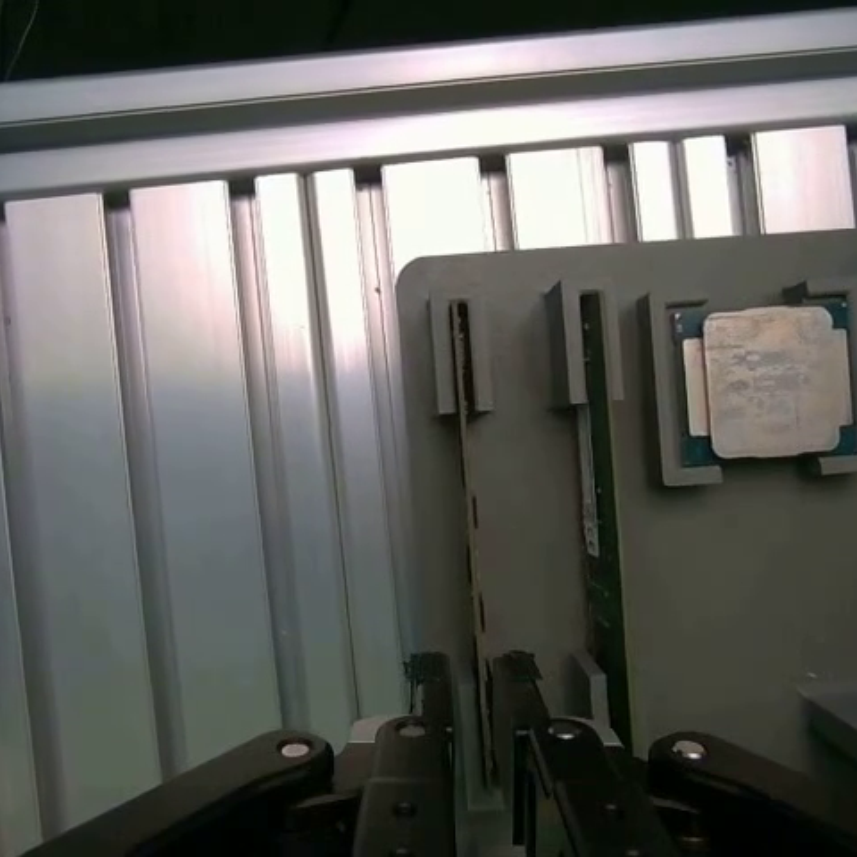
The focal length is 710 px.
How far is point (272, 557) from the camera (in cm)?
22.1
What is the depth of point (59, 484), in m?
0.22
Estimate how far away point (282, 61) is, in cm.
22.2
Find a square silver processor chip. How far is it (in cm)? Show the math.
Pixel: (779, 400)
Opposite edges: (773, 308), (783, 456)
Apparent span = √((783 - 773)² + (456 - 308)²) = 148 px
Physical span ≈ 4.3 cm
Distance from the camera = focal length × physical span / apparent span = 710 × 4.3 / 148 = 20.6 cm
